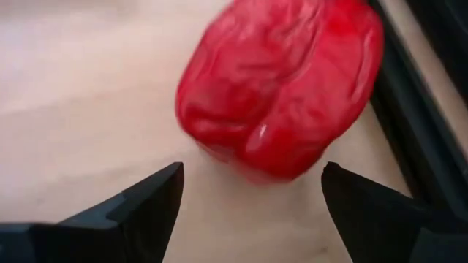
Question: If an outpainting tool extended the scene outward past the red pepper at (x=281, y=87), away from the black frame rail at (x=409, y=125), which border would grow, left or right? Return JSON.
Answer: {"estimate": "left"}

Question: When the red pepper at (x=281, y=87) and the black frame rail at (x=409, y=125) are slid together sideways, which edge of the red pepper at (x=281, y=87) makes contact, right or left? Return JSON.
Answer: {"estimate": "right"}

